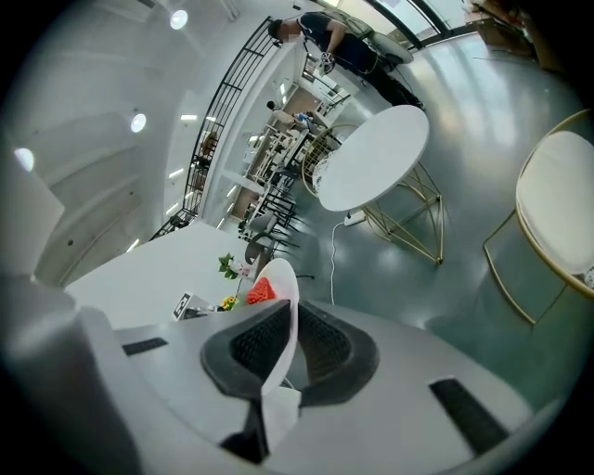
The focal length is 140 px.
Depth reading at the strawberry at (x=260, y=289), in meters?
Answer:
0.14 metres
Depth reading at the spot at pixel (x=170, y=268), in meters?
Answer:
2.12 metres
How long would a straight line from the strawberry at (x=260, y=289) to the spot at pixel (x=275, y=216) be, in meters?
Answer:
2.27 metres
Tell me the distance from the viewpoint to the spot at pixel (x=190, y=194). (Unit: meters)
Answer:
4.88 metres
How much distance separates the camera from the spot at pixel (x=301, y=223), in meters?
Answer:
2.52 metres
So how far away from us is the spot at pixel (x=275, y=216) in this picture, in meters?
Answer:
2.35 metres
